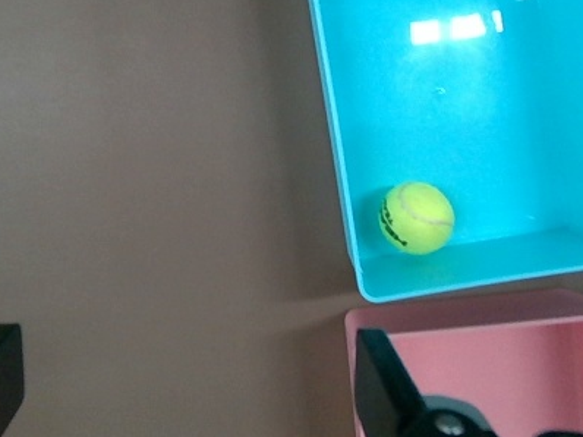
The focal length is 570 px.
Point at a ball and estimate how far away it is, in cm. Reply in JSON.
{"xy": [416, 217], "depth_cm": 49.9}
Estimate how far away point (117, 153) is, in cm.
56.4
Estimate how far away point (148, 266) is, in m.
0.565
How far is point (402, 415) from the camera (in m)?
0.113
